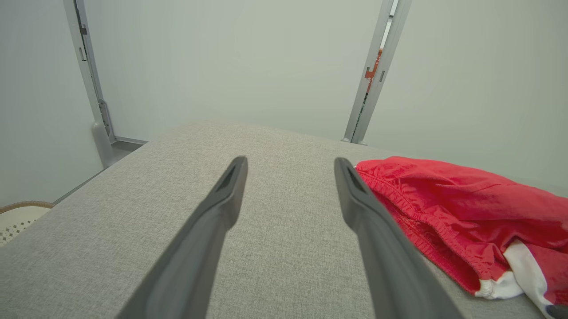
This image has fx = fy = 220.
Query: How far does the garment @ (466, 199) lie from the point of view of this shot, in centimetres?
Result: 25.4 cm.
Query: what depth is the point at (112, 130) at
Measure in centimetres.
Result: 94.8 cm.
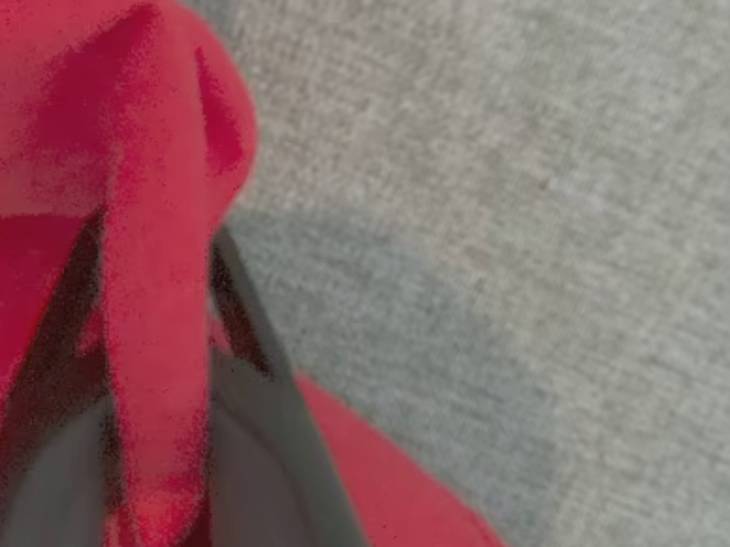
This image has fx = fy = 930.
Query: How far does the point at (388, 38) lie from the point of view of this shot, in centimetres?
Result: 11.3 cm.
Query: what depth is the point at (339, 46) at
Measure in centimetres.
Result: 11.2 cm.
